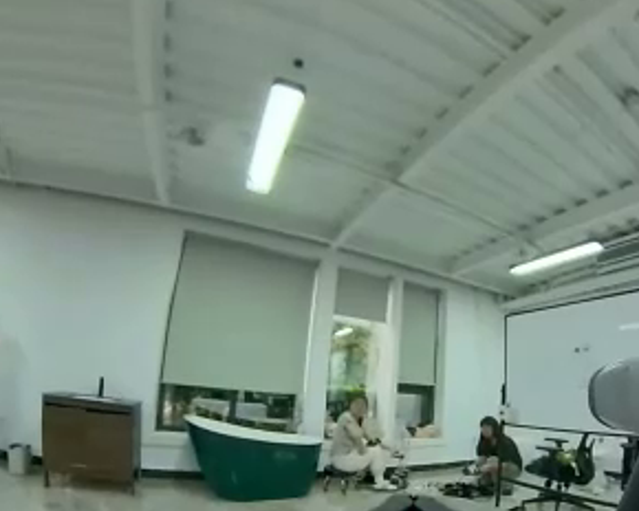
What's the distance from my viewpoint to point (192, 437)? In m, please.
Maybe 2.500 meters.
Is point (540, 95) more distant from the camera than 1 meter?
Yes.
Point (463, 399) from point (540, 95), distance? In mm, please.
Around 3759 millimeters, point to point.
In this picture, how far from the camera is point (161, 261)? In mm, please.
Estimated at 3457 millimeters.
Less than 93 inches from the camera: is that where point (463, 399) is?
No.
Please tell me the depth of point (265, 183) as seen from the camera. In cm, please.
Looks like 261.8 centimeters.
